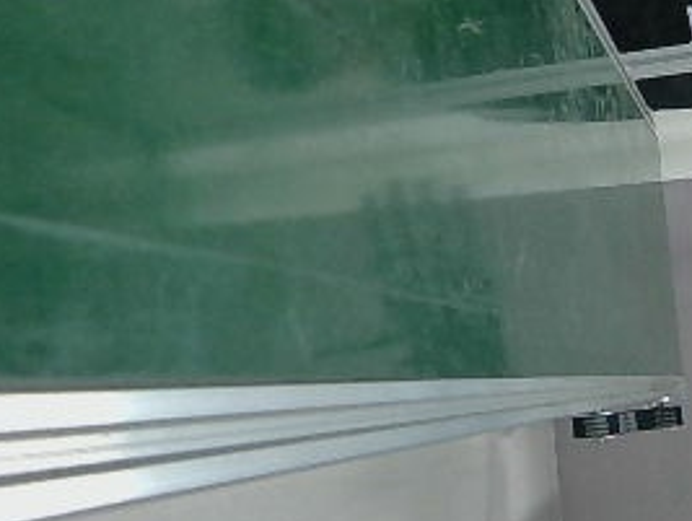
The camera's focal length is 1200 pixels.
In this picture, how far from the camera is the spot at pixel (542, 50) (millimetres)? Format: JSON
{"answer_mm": 630}
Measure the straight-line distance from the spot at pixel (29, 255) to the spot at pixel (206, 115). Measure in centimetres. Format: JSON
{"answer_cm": 6.5}
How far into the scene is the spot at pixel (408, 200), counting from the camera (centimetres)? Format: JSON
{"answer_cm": 35.8}
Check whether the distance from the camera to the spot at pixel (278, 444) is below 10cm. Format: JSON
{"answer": false}
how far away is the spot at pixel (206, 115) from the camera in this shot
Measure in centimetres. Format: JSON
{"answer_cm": 23.8}
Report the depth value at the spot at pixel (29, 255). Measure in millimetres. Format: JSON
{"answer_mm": 182}
